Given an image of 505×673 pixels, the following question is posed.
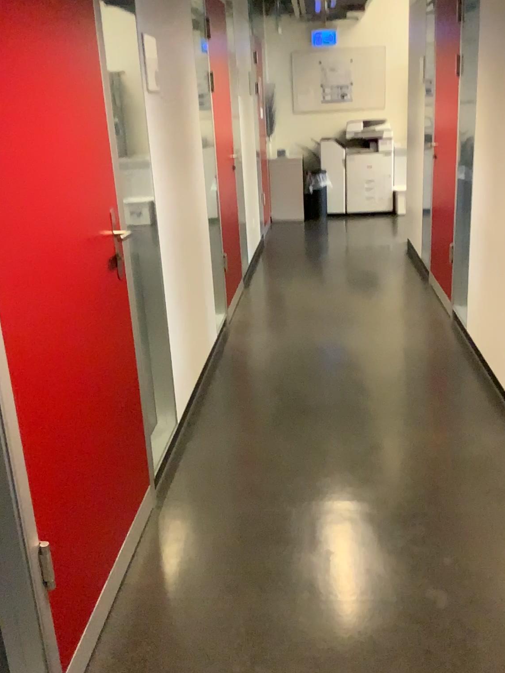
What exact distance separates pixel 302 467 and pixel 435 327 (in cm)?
185

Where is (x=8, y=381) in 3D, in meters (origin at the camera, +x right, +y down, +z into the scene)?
(-0.51, 0.09, 1.49)

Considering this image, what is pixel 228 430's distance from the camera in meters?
3.27

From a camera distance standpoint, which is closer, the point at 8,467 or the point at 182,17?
the point at 8,467

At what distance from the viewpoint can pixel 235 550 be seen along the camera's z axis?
2389 mm

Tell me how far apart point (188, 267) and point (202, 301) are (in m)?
0.48

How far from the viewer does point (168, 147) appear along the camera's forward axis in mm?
3161

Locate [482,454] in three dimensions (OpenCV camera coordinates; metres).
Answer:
(0.94, 0.48, 2.89)

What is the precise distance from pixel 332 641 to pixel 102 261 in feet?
4.24

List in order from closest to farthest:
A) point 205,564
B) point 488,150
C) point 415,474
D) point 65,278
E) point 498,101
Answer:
1. point 65,278
2. point 205,564
3. point 415,474
4. point 498,101
5. point 488,150

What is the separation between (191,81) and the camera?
3.82 m

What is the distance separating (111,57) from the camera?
2.54m

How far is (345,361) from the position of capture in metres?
3.99

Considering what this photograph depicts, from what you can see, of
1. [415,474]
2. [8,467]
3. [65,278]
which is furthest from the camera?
[415,474]

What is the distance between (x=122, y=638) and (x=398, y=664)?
770mm

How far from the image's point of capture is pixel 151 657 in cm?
195

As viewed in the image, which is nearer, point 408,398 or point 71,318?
point 71,318

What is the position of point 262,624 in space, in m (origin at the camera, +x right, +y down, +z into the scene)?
(0.03, 0.83, 2.05)

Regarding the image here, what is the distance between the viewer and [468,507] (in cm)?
254

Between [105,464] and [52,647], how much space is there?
59 cm

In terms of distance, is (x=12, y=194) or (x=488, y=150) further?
(x=488, y=150)

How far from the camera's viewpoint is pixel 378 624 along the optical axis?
6.61 ft

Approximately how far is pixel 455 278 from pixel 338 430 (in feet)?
5.40
